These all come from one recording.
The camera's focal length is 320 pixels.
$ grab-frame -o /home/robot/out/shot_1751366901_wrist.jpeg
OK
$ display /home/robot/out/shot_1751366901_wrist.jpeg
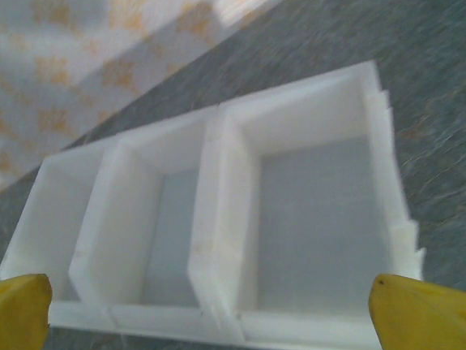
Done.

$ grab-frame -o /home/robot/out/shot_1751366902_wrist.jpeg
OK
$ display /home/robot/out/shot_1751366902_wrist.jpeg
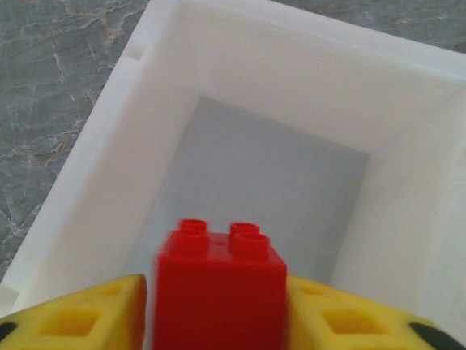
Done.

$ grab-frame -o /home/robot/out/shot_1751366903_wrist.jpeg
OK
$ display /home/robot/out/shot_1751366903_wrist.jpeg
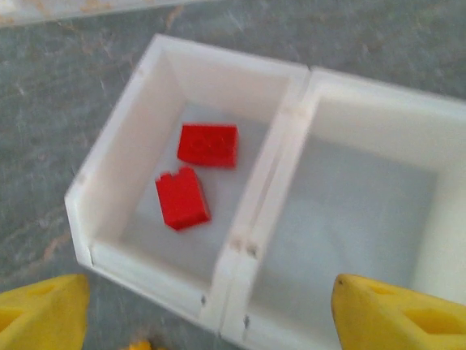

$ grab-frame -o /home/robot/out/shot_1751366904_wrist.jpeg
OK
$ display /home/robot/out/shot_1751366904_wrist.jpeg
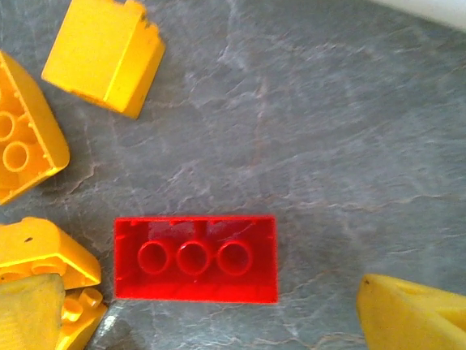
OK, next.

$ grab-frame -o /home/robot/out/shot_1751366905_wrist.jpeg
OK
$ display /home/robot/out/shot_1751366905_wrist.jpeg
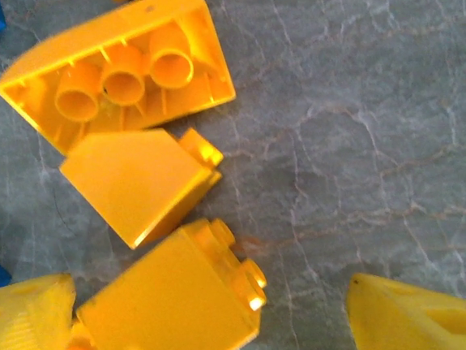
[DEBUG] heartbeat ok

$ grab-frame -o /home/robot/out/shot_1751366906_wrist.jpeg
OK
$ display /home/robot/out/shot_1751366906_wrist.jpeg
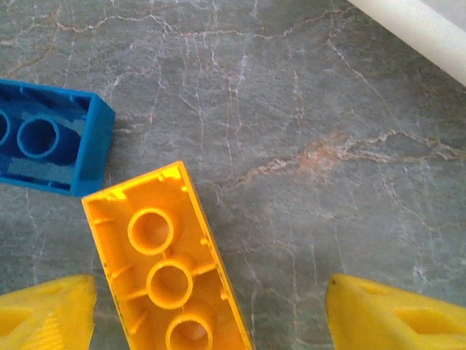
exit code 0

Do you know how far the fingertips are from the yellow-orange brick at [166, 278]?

0.014 m

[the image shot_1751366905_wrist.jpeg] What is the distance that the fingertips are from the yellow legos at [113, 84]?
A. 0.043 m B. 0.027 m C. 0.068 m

C

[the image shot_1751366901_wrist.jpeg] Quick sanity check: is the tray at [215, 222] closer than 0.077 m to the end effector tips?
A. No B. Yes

A

